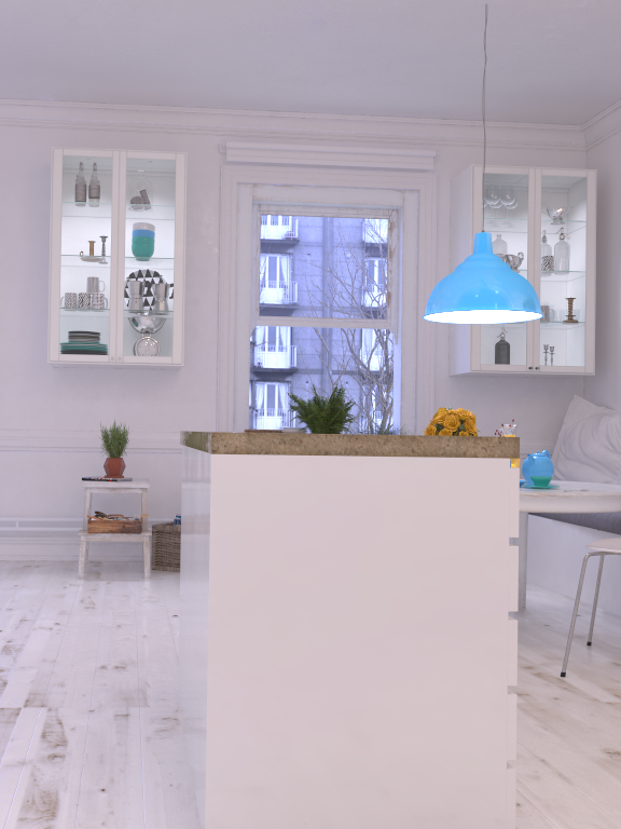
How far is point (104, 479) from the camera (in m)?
5.73
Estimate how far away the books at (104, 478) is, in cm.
573.2
